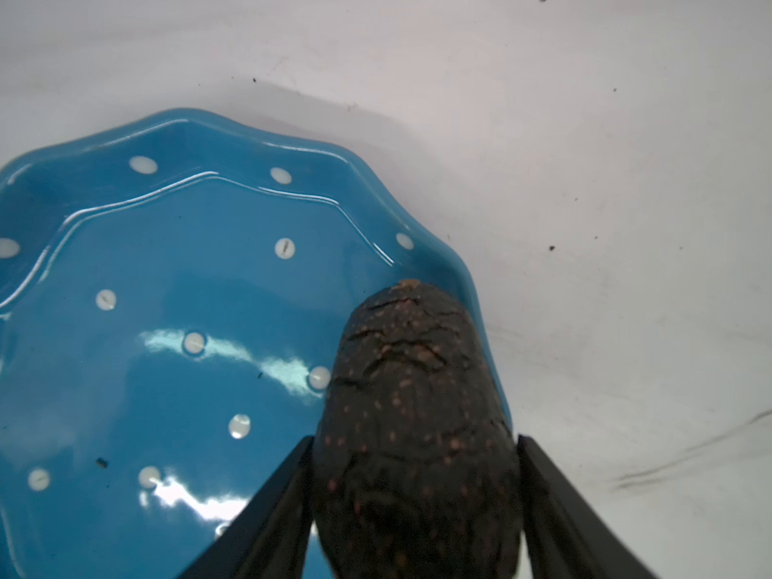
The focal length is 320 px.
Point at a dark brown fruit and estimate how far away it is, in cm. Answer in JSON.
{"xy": [416, 499], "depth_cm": 6.4}
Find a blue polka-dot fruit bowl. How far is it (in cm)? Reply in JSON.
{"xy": [178, 248], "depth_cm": 10.8}
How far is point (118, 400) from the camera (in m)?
0.11
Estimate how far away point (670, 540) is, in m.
0.14
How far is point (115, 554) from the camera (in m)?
0.11
